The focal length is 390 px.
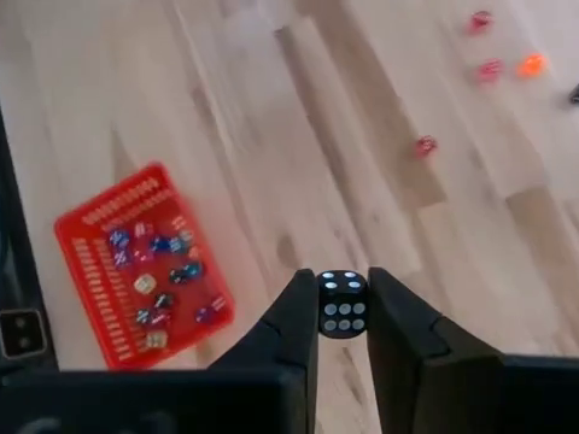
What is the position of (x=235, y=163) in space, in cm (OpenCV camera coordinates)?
(-5.3, -5.3, 39.2)

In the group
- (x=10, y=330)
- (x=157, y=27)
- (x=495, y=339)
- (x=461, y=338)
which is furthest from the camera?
(x=157, y=27)

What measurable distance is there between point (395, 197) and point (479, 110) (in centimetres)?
11.4

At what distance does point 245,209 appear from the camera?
15.03 inches

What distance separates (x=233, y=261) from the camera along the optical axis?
0.375 meters

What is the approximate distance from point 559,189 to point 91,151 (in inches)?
18.04

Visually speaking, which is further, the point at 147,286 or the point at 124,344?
the point at 147,286

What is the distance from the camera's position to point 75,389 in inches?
1.42

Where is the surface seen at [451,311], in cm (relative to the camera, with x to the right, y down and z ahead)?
(14.0, 8.2, 33.4)

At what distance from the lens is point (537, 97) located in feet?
1.154

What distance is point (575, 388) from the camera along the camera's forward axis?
0.115 feet

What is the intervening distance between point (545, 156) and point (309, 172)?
0.213m

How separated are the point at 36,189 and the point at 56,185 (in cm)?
2.3

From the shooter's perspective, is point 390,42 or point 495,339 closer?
point 495,339

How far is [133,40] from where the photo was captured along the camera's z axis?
0.437 meters

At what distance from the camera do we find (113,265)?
383 millimetres

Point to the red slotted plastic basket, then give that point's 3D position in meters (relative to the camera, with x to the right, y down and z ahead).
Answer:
(100,277), at (-0.171, 0.055, 0.358)

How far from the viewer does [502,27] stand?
1.210 feet
